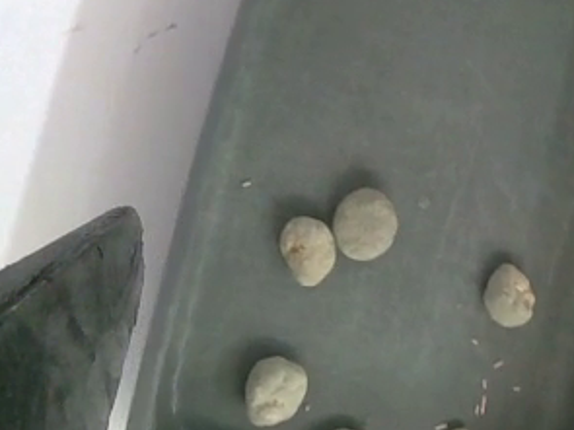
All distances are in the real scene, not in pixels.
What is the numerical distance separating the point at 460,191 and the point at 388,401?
11.8 cm

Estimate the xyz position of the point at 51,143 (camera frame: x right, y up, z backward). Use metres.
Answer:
(-0.107, 0.034, -0.359)

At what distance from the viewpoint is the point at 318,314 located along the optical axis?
395mm

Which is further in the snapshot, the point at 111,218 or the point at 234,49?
the point at 234,49

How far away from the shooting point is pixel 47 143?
14.11 inches

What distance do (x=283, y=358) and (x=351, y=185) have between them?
0.093 m

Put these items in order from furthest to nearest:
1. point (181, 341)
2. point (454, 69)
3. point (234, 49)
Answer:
point (454, 69) > point (181, 341) > point (234, 49)

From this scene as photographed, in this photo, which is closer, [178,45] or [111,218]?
[111,218]

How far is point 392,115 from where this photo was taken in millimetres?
396

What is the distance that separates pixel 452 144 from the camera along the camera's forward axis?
1.332ft

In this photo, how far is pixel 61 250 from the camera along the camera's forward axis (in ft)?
0.412

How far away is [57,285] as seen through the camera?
4.61 inches

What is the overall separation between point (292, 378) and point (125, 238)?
0.247m

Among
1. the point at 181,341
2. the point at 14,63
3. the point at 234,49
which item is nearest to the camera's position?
the point at 234,49

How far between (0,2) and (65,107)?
0.054m

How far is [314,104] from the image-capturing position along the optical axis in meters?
0.386

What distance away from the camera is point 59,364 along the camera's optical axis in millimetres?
118

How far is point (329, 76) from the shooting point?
386mm

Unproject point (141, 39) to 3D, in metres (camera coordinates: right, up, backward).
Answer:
(-0.069, 0.084, -0.364)

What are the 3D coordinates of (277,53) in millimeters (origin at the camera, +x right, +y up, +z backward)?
(-5, 81, -378)

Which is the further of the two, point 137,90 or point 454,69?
point 454,69

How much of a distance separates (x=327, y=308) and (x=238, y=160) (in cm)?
8.9

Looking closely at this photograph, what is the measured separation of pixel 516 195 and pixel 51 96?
0.249 m
